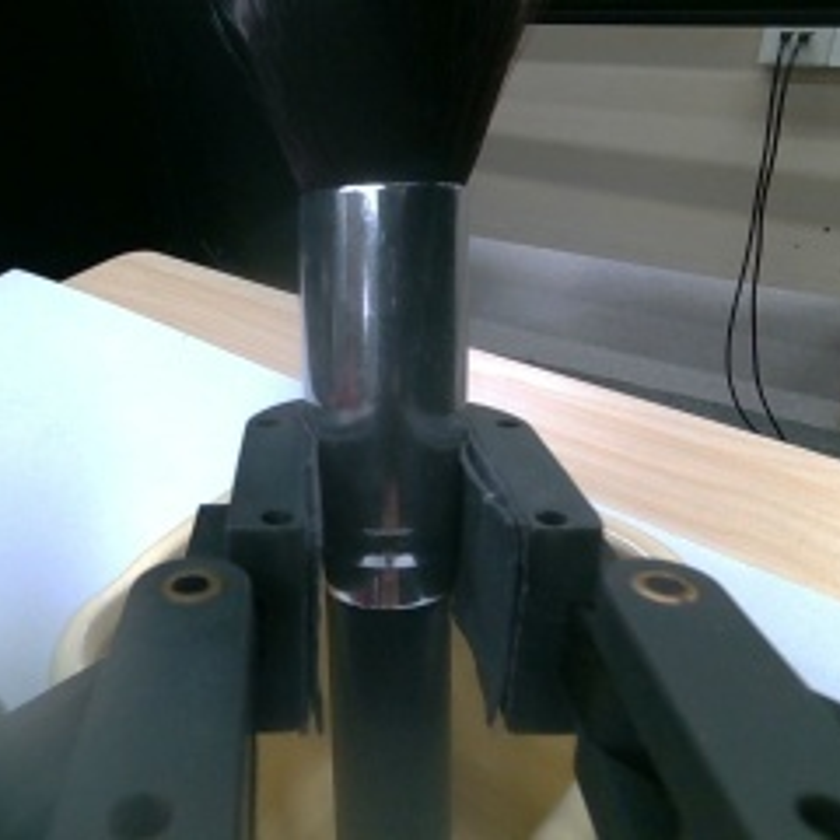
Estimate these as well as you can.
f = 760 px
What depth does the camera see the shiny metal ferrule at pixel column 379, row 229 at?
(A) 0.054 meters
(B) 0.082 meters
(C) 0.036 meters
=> B
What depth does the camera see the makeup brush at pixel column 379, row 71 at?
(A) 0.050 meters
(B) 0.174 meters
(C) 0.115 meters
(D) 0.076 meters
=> D
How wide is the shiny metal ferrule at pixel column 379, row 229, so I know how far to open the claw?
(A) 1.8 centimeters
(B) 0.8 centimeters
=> A
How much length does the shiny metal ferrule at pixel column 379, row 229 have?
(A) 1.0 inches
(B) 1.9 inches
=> B
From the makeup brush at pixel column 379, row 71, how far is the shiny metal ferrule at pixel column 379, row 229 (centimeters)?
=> 1.6 centimeters
